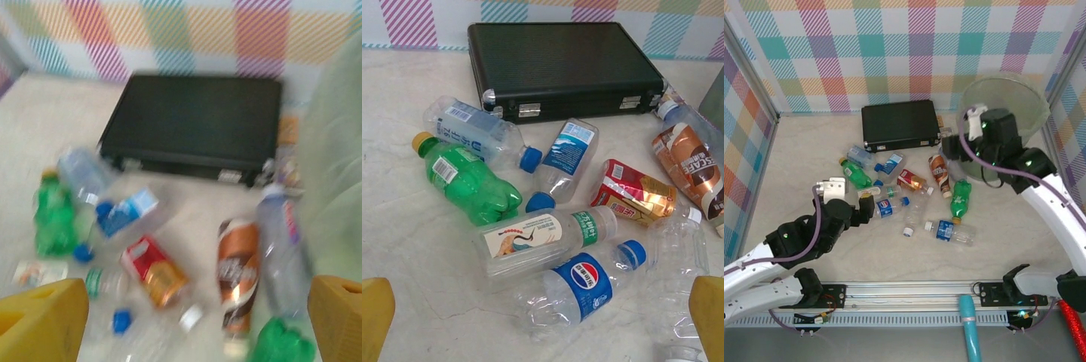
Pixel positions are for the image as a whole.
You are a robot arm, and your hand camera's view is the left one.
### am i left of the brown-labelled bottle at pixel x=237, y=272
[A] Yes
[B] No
[A] Yes

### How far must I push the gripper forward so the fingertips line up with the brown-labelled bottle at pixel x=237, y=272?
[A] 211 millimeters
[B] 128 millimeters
[A] 211 millimeters

